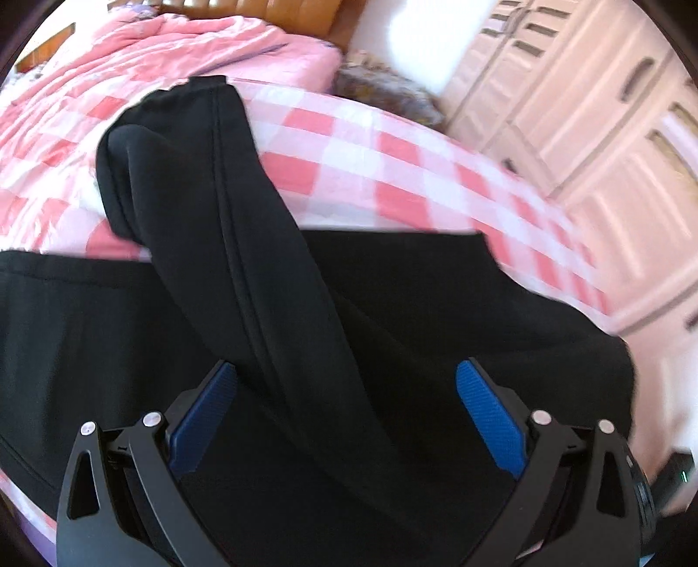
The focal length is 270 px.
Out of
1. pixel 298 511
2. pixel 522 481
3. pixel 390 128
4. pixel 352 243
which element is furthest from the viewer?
pixel 390 128

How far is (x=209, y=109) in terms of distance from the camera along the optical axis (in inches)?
8.08

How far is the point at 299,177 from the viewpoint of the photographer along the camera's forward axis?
0.721 ft

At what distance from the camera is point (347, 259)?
17.8cm

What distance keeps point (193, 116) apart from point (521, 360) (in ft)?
1.232

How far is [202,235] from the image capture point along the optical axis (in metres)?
0.141

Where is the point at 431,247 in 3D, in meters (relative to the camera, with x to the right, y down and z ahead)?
(0.063, -0.030, 0.196)

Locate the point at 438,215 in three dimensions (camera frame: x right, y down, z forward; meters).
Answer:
(0.090, -0.072, 0.253)

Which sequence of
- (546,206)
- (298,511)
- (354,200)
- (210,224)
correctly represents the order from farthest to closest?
(546,206) → (354,200) → (210,224) → (298,511)

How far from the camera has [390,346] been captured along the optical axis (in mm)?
157

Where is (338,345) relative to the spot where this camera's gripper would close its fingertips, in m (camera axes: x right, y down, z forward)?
(-0.004, -0.007, -0.002)

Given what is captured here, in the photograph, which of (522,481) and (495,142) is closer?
(522,481)

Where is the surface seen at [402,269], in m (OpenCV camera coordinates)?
(0.038, -0.012, 0.185)

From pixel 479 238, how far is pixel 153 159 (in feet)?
0.886

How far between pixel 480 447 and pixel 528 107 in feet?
3.248

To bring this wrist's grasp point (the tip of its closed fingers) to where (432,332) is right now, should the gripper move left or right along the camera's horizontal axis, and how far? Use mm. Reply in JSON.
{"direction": "right", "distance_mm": 57}

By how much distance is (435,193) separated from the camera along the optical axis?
270 millimetres

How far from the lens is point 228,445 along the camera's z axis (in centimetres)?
11.3

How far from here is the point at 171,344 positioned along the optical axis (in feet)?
0.419

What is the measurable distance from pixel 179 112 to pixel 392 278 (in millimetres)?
275

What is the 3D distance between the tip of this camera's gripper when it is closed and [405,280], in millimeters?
76

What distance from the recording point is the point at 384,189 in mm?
245

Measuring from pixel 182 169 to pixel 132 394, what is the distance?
153 mm

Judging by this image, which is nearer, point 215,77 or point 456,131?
point 215,77

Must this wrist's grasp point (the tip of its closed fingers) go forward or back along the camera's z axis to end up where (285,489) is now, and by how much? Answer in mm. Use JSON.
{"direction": "back", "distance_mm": 21}

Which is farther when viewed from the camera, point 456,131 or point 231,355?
point 456,131

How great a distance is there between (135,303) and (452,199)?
1.011 ft
